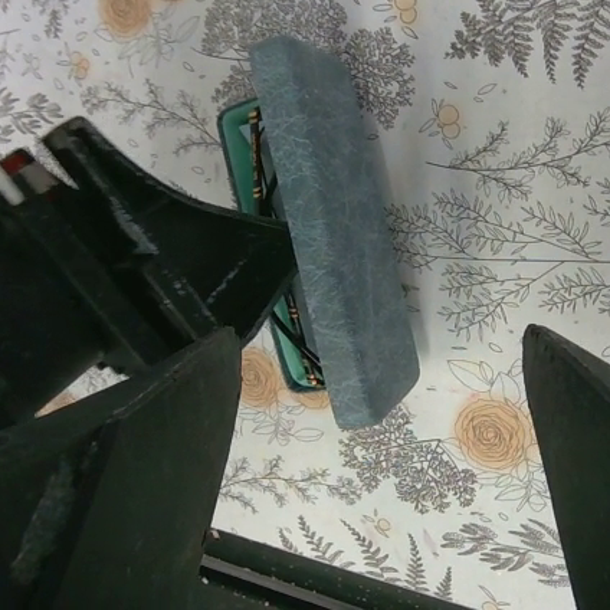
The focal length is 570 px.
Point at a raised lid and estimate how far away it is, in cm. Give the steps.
Location: (330, 222)
Edges: (294, 41), (385, 417)
Apparent span = √((385 − 294)² + (417 − 41)²) = 387 px
True span ≈ 15.4 cm
Distance = focal length × true span ÷ apparent span = 570 × 15.4 ÷ 387 = 22.7 cm
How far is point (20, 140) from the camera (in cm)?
38.5
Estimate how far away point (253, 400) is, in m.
0.35
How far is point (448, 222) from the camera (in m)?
0.28
